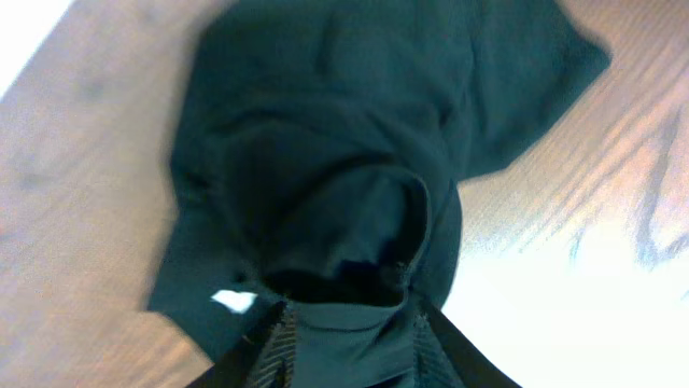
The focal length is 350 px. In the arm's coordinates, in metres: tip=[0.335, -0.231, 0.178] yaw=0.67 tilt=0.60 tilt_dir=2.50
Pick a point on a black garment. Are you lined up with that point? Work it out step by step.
Black garment: pixel (364, 101)
Going straight down, the gripper lands at: (380, 272)
Error right in the image ≈ -0.012 m
Error up in the image ≈ 0.120 m
Image right, in the arm's axes = (cos(yaw), sin(yaw)) = (cos(0.67), sin(0.67)) = (0.784, 0.621)
Image up, in the arm's axes = (-sin(yaw), cos(yaw)) = (-0.621, 0.784)
Move = error right × image right + error up × image up = -0.012 × (0.784, 0.621) + 0.120 × (-0.621, 0.784) = (-0.084, 0.087) m
Target = tip + move = (0.335, -0.231) + (-0.084, 0.087) = (0.251, -0.144) m
Distance to move = √((-0.084)² + 0.087²) = 0.121 m
Lined up (within 0.02 m)? 0.121 ≥ 0.02, so no
